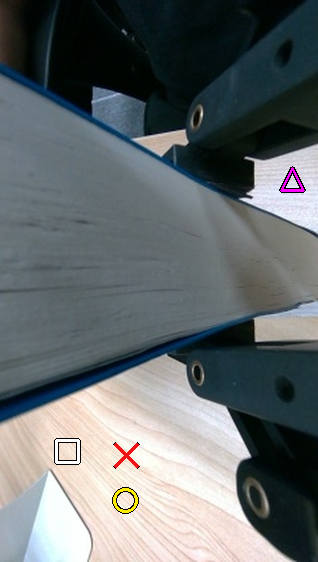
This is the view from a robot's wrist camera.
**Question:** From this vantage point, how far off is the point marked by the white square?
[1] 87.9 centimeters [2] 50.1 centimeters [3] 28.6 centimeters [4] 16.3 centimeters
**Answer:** 3

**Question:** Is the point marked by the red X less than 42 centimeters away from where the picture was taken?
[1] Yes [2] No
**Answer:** 1

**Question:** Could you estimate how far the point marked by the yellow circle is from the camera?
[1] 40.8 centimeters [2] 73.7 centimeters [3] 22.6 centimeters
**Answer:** 3

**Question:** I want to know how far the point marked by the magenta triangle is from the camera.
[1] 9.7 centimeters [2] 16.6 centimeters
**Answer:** 2

